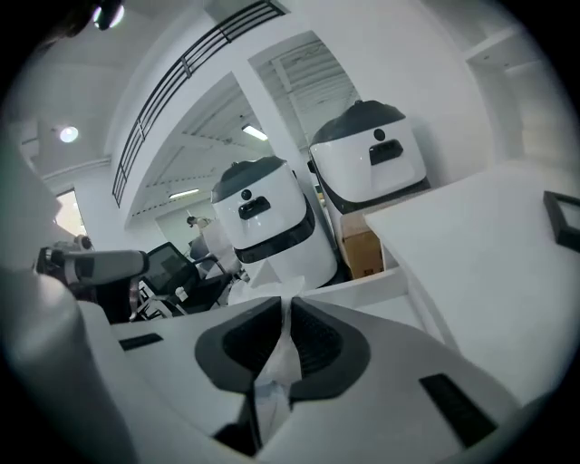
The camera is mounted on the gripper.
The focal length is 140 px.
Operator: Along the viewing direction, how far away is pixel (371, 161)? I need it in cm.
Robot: 49.3 centimeters
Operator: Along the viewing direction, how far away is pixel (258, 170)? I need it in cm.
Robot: 65.0 centimeters
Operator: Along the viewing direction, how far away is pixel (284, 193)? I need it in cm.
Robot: 68.9 centimeters
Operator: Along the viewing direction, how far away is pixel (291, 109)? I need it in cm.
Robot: 268.2 centimeters
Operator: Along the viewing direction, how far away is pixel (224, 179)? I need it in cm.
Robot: 66.7 centimeters
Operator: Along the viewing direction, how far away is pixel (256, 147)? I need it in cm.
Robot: 438.5 centimeters
